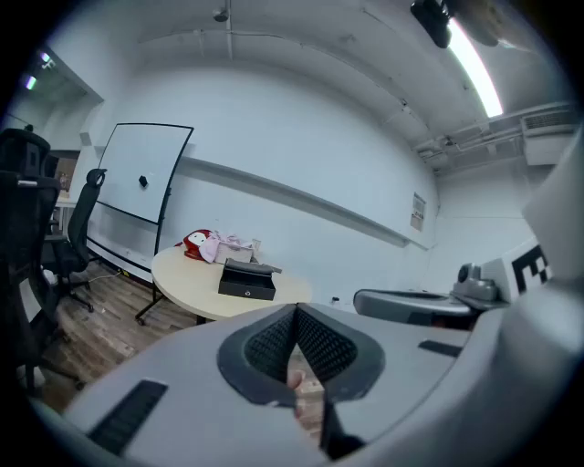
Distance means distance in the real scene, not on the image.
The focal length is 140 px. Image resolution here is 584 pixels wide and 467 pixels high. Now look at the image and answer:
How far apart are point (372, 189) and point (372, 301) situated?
1734 millimetres

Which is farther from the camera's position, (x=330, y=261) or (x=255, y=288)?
(x=330, y=261)

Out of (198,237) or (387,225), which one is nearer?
(198,237)

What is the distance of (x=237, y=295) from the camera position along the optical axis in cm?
50.8

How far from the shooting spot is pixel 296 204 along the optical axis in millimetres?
1427

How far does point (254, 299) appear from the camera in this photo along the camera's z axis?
0.527 meters

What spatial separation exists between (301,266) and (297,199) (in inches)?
28.85

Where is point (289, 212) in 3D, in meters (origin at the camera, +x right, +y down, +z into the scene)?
(-0.038, -0.214, 1.418)

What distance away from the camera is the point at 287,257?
144.3 centimetres

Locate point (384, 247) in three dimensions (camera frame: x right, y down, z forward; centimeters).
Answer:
(129.0, 20.0, 173.5)

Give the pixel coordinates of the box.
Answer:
[248,283]

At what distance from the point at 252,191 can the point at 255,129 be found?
626mm

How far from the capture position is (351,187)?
1.410m

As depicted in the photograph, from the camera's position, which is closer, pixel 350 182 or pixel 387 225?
pixel 350 182

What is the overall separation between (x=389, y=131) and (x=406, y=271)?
2254 millimetres

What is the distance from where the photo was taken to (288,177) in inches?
49.29

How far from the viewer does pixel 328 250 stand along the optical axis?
154.1cm

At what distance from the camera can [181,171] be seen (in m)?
1.130
